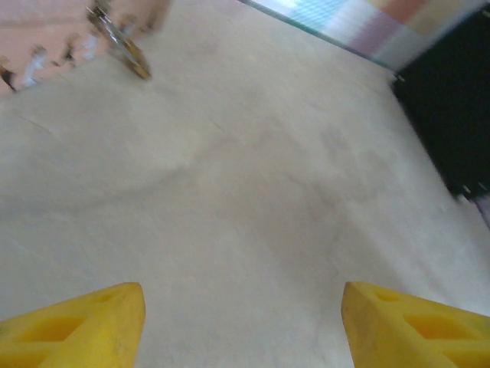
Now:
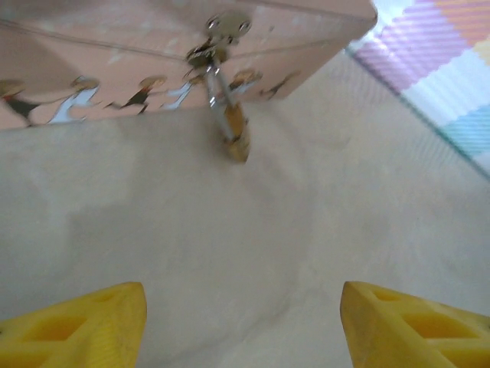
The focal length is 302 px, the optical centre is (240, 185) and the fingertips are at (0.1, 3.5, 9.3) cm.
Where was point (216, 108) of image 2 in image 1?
[119, 45]
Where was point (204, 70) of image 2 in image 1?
[100, 24]
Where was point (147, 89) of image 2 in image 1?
[71, 47]
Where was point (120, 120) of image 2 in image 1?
[63, 74]
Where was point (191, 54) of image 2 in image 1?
[89, 15]
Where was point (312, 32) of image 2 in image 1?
out of view
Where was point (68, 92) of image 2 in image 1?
[29, 59]
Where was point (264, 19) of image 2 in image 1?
out of view
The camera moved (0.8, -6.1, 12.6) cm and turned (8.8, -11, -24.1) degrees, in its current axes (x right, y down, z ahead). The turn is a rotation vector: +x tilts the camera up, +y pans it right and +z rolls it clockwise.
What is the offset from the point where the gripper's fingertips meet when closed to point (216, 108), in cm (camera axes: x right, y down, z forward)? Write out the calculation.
In image 1: (119, 45)
Lens distortion: small, but the point shifts too little to triangulate reliably
Depth by eye ≈ 15.0 cm
Right of the camera = (x − centre x) × depth / focal length = (216 − 240) × 15.0 / 302 = -1.2 cm
Down from the camera = (y − centre y) × depth / focal length = (108 − 185) × 15.0 / 302 = -3.8 cm
Offset = (right, down, depth) − fingertips = (-1.2, -3.8, 15.0) − (0.1, 3.5, 9.3) = (-1.3, -7.3, 5.7) cm
Between the fingers? no
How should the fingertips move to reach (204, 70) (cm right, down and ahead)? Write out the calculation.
In image 1: (100, 24)
Lens distortion: small
With the camera's turn undone = (100, 24) rotated by (-8.8, 11, 24.1) degrees = (230, 58)
Parallax in x = 230 − 204 = 26 px
Pixels from centre = 230 − 240 = -10 px
Depth = (focal length × move right − pixels from centre × move ahead) / parallax = (302 × 0.8 − (-10) × 12.6) / 26 = (241.6 − (-126)) / 26 = 367.6 / 26 = 14.1 cm
Right of the camera = (x − centre x) × depth / focal length = (204 − 240) × 14.1 / 302 = -1.7 cm
Down from the camera = (y − centre y) × depth / focal length = (70 − 185) × 14.1 / 302 = -5.4 cm
Offset = (right, down, depth) − fingertips = (-1.7, -5.4, 14.1) − (0.1, 3.5, 9.3) = (-1.8, -8.9, 4.8) cm
Between the fingers? no
